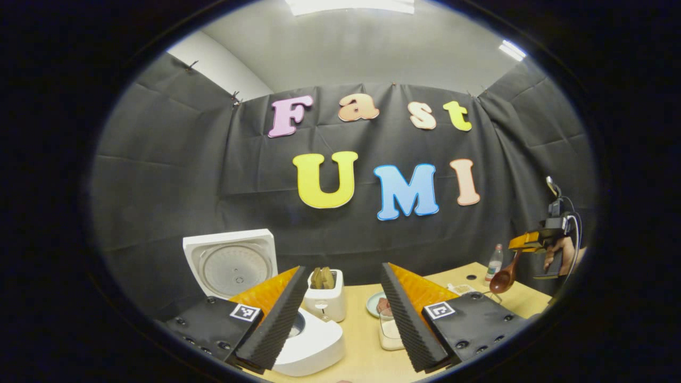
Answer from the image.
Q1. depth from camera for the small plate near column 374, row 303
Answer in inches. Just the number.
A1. 22.6

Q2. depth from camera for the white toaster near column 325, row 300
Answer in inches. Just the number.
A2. 18.5

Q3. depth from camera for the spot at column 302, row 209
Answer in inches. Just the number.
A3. 35.3

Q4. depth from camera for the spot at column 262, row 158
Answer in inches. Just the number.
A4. 36.9

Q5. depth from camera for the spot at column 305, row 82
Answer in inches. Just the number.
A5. 85.3

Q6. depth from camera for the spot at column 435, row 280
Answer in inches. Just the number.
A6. 26.8

